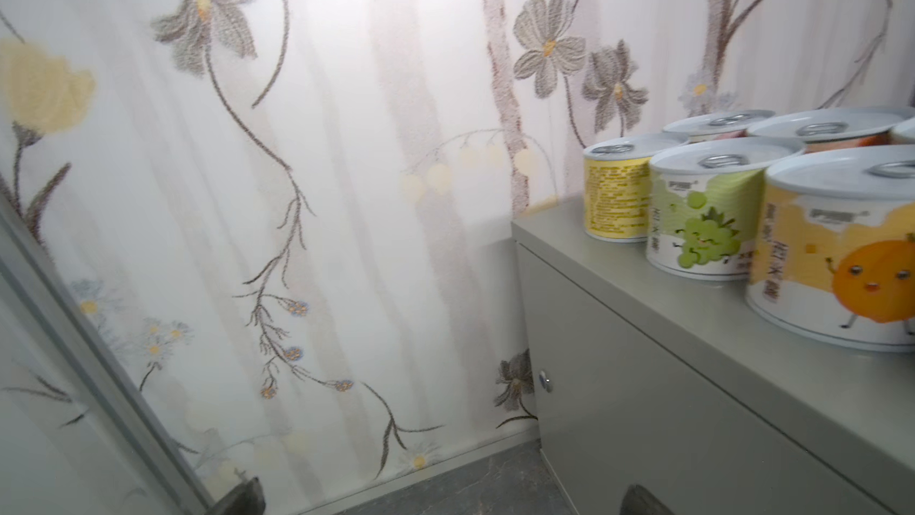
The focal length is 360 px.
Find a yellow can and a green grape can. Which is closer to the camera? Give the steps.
Yellow can: pixel (849, 260), depth ≈ 14.4 cm
Green grape can: pixel (708, 176), depth ≈ 19.7 cm
Compare the depths: 14.4 < 19.7
Closer to the camera: yellow can
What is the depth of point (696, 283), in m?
0.218
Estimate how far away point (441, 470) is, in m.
0.573
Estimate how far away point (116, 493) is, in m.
0.421
